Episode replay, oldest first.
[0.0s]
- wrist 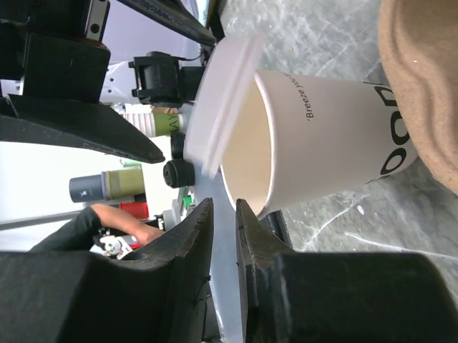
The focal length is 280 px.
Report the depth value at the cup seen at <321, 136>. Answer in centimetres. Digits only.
13.2
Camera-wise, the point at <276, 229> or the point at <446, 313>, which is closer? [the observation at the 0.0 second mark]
point at <446, 313>
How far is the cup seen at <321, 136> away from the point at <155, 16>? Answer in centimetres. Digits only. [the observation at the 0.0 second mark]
9.6
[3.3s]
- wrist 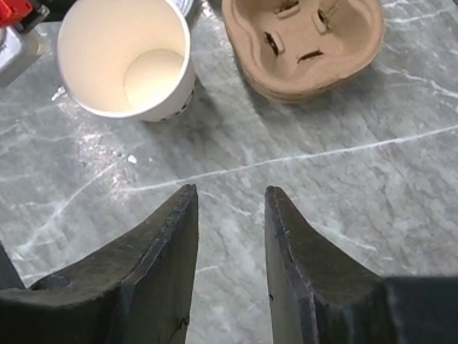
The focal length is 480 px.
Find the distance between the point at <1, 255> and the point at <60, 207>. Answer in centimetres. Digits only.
6.7
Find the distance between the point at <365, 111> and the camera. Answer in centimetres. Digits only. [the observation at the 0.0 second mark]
14.9
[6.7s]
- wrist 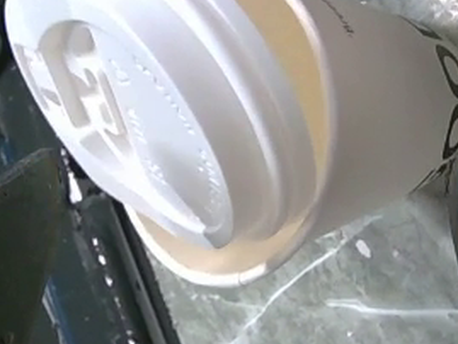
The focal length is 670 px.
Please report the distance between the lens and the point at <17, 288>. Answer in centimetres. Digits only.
13.1
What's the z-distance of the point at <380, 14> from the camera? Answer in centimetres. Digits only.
20.1
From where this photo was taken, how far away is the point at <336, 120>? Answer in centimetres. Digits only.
15.2
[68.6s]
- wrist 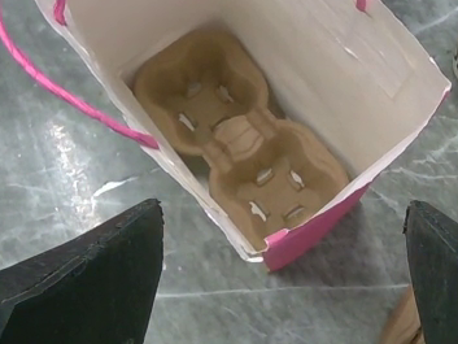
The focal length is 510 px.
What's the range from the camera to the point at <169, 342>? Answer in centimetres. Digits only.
45.3
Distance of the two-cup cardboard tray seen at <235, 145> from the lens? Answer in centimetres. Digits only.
44.4
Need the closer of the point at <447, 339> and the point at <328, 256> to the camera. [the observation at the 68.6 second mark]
point at <447, 339>
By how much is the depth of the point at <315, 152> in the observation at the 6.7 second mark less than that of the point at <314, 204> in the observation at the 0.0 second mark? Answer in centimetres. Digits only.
14.0
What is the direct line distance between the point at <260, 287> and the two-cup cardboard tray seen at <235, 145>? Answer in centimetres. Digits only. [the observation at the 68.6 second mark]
12.7
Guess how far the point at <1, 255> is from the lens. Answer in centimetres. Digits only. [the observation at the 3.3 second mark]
42.0
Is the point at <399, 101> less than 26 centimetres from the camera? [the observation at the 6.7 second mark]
Yes.
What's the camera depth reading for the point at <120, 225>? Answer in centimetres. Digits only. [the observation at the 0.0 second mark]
111.9
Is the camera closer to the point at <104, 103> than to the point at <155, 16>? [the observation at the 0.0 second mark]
No.
